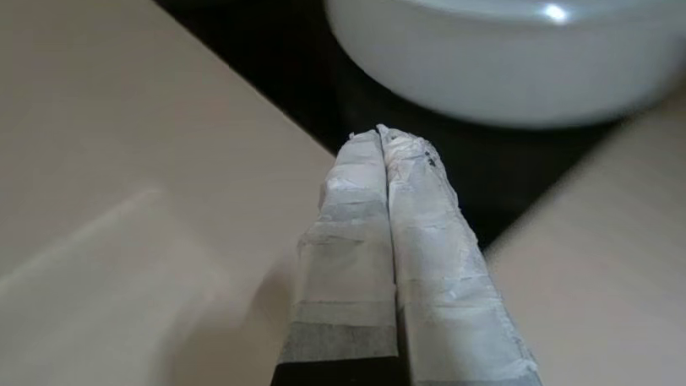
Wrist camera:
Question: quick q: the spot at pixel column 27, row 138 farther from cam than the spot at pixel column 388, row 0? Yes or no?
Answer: Yes.

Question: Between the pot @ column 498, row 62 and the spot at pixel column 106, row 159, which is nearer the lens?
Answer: pot @ column 498, row 62

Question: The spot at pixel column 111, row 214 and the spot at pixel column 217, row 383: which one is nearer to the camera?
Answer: spot at pixel column 217, row 383

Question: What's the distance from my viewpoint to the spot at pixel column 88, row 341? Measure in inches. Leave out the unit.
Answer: 13.3

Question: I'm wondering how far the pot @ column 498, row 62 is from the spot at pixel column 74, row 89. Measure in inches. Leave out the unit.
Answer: 14.0

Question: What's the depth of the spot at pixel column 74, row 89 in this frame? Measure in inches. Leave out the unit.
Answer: 18.5

